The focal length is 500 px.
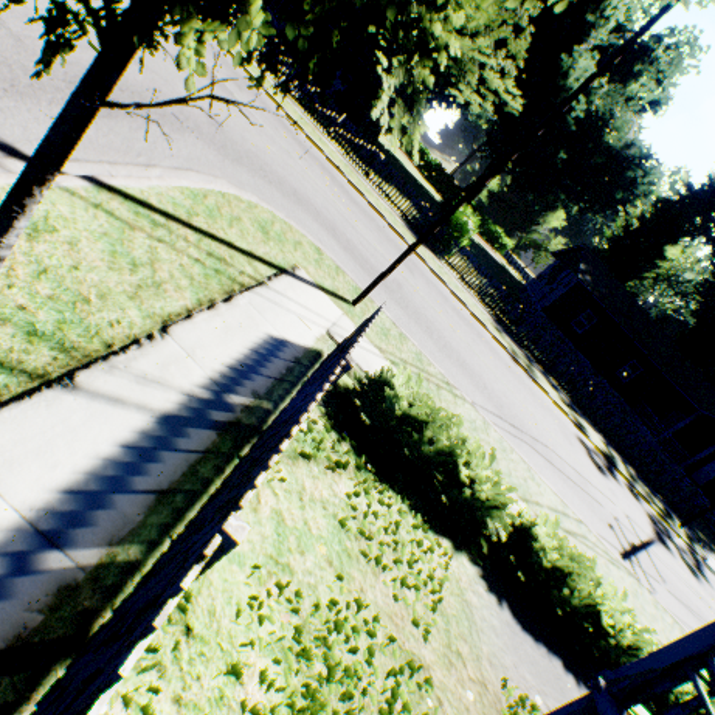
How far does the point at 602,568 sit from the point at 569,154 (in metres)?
31.4

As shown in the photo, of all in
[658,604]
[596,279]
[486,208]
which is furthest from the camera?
[486,208]

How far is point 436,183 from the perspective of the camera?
61.1 meters

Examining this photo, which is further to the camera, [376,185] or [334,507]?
[376,185]

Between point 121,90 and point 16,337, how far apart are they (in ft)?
21.7

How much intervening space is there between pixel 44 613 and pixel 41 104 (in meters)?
6.24

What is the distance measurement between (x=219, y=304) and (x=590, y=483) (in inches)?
524

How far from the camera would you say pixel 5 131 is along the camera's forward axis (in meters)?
5.47

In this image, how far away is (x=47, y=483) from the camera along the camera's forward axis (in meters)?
3.33

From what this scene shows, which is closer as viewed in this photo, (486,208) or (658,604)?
(658,604)

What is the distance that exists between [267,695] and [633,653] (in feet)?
19.8

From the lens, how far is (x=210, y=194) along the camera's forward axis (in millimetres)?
8095

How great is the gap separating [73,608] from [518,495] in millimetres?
8108

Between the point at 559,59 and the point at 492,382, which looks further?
the point at 559,59

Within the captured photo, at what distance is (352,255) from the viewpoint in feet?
40.6

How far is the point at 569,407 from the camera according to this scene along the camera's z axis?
21.5m

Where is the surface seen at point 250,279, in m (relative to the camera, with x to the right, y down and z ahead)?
(-1.53, -1.15, 7.18)

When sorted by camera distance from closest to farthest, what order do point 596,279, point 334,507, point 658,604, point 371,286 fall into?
point 334,507
point 371,286
point 658,604
point 596,279

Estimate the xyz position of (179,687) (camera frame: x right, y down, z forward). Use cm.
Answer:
(-108, 200, 325)

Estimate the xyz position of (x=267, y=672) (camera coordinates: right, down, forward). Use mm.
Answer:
(-623, 2205, 3727)

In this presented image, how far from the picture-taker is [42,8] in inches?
325

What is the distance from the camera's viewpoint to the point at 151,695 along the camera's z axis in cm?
310

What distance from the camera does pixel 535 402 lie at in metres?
17.2
